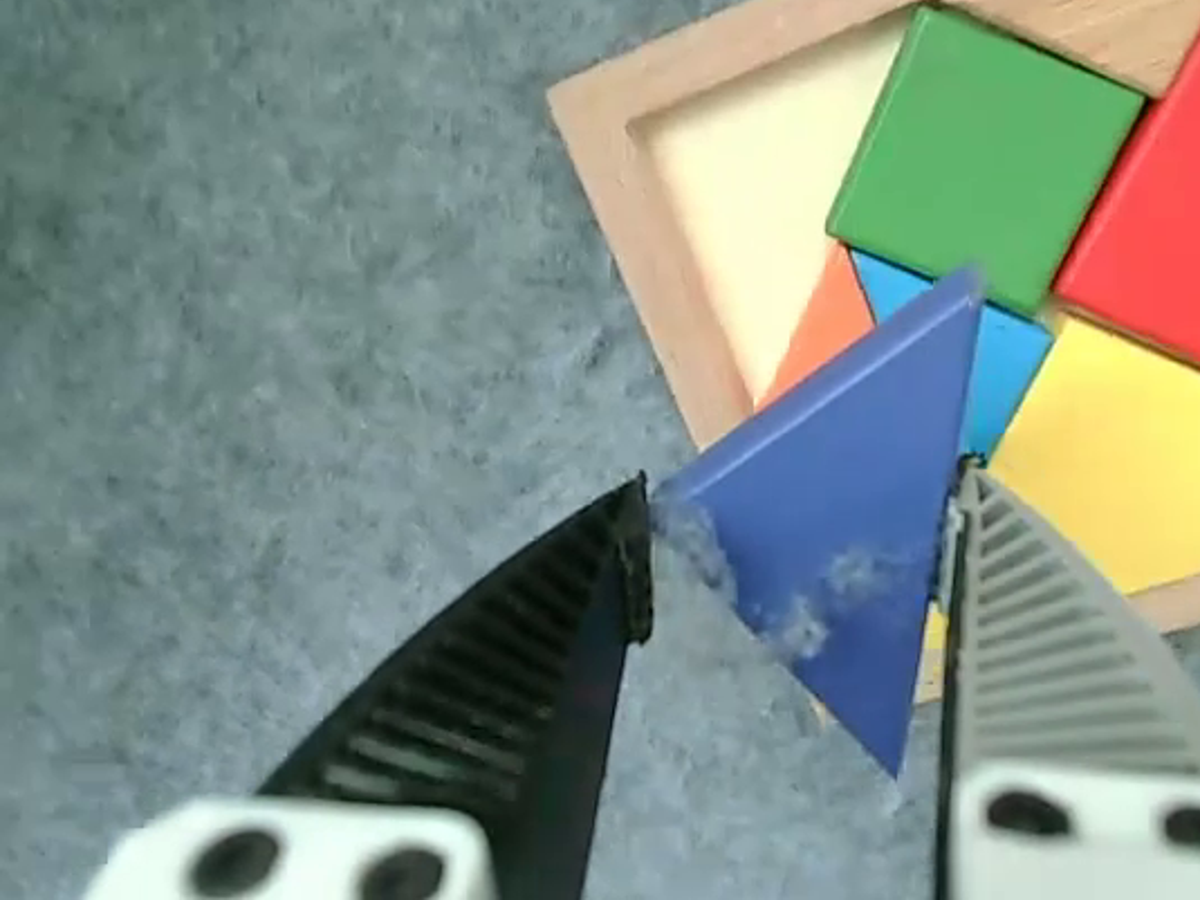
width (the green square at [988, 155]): 1.4 inches
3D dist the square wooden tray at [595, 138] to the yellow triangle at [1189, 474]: 4.2 inches
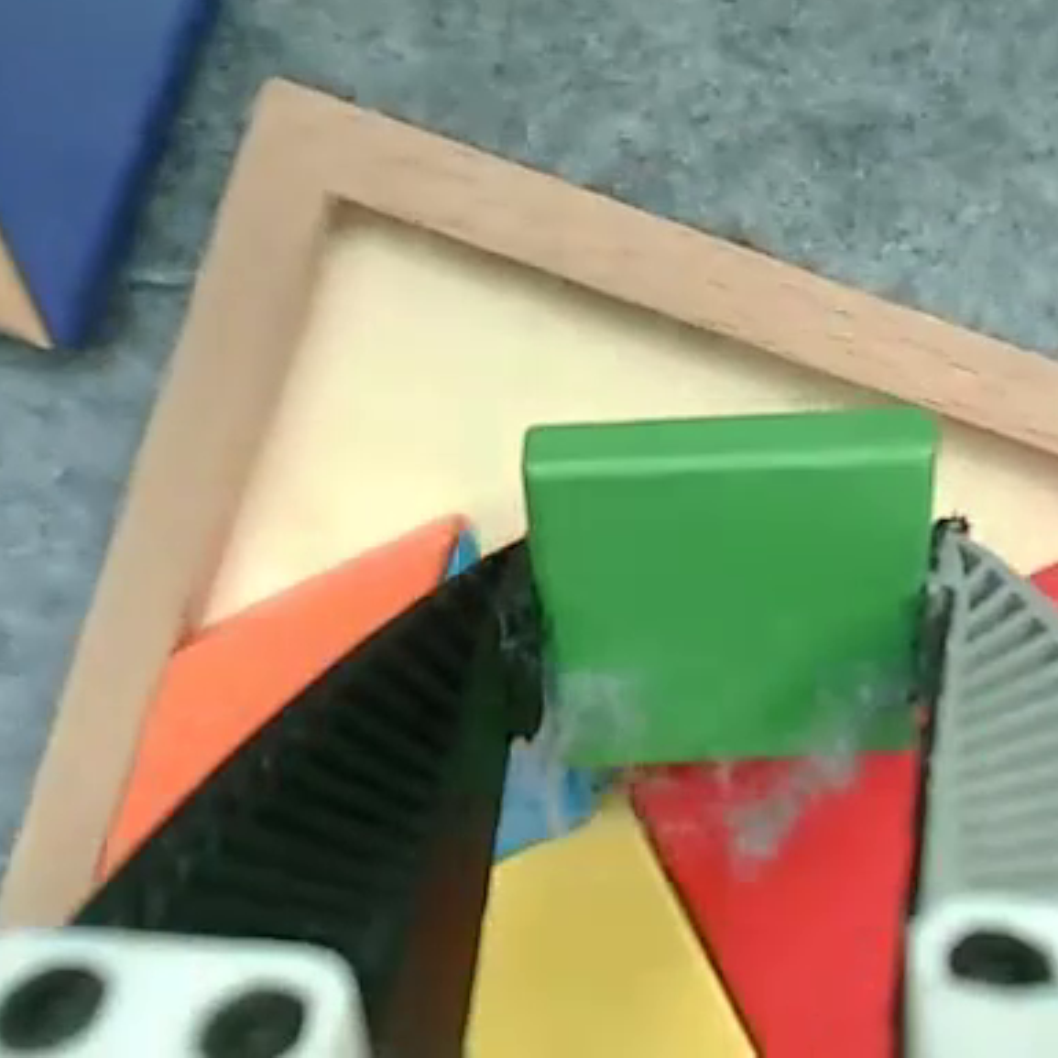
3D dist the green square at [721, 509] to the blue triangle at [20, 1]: 3.5 inches
